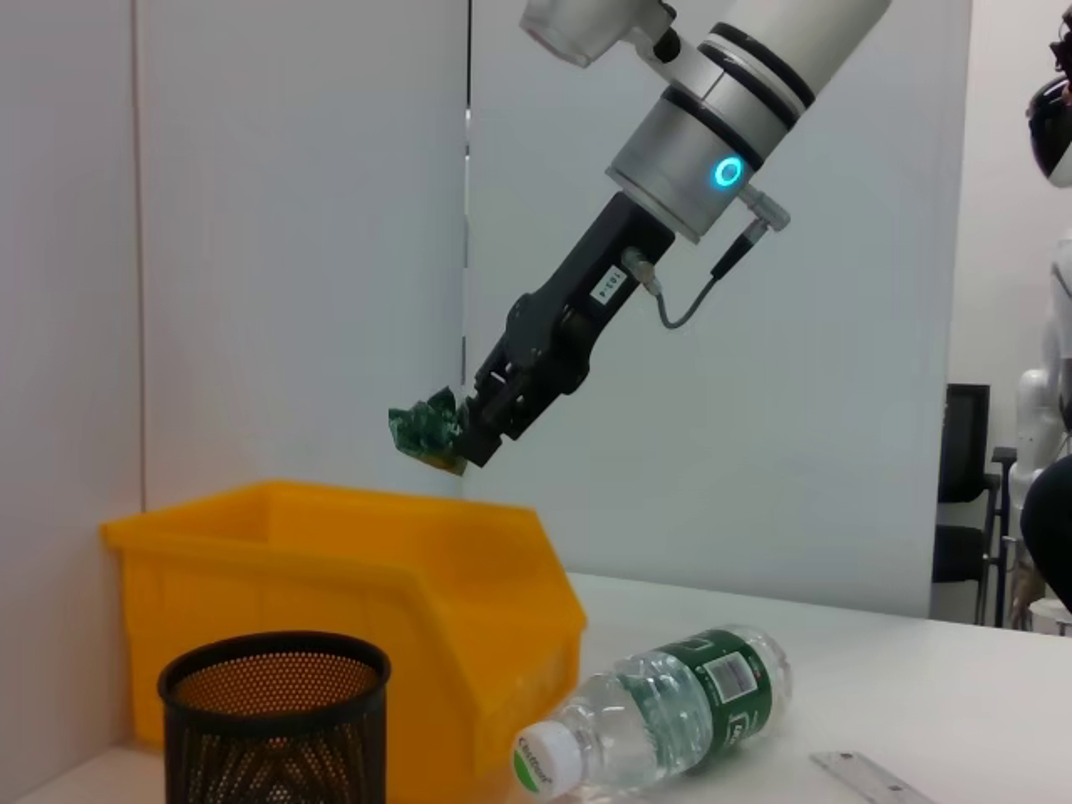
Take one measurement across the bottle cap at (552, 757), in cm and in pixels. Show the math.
Actual span ≈ 3.1 cm
Edge pixels: (517, 775), (578, 744)
Apparent span = √((578 - 517)² + (775 - 744)²) = 68 px
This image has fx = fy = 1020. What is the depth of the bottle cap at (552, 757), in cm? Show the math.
Depth = focal length · actual span / apparent span = 1020 · 3.1 / 68 = 46.5 cm
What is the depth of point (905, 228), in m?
0.784
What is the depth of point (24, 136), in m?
0.459
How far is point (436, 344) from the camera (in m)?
0.874
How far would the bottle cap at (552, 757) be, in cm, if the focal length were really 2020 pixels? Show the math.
Depth = focal length · actual span / apparent span = 2020 · 3.1 / 68 = 92.1 cm
